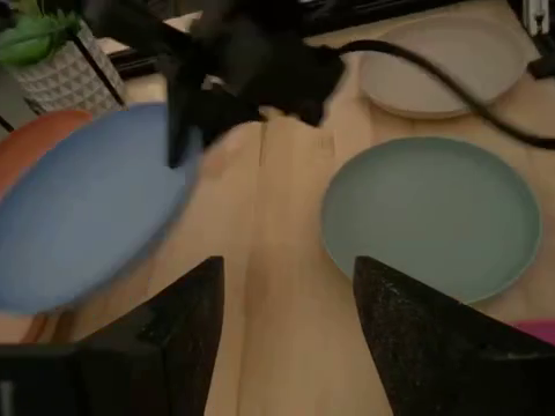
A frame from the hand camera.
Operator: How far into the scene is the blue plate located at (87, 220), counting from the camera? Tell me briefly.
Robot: Around 28.9 centimeters.
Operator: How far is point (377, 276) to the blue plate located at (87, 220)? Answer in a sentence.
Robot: They're about 26.5 centimeters apart.
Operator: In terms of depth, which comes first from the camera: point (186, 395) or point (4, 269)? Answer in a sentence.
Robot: It looks like point (186, 395) is nearer.
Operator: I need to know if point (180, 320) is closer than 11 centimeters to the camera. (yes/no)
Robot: yes
